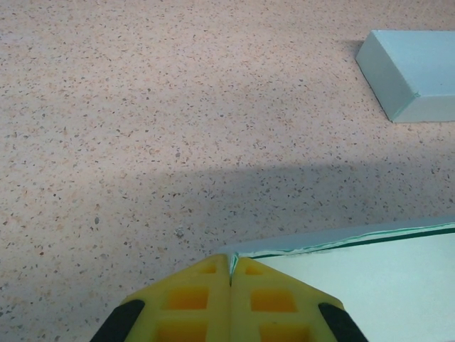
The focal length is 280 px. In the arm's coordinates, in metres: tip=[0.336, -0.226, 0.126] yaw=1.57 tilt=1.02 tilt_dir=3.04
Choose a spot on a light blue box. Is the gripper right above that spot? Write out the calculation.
Light blue box: pixel (407, 65)
Going straight down, the gripper lands at: (205, 304)
Offset right in the picture ~ 0.196 m
Offset up in the picture ~ 0.225 m
Picture right, in the arm's axes = (cos(yaw), sin(yaw)) = (cos(1.57), sin(1.57)) = (0.001, 1.000)
Picture up, in the arm's axes = (-sin(yaw), cos(yaw)) = (-1.000, 0.001)
Move = offset right * picture right + offset up * picture up = 0.196 * (0.001, 1.000) + 0.225 * (-1.000, 0.001) = (-0.225, 0.196) m
New position = tip + move = (0.336, -0.226) + (-0.225, 0.196) = (0.111, -0.030) m
Length of the move = sqrt((-0.225)**2 + 0.196**2) = 0.298 m
Lined up (within 0.02 m)? 0.298 >= 0.02, so no
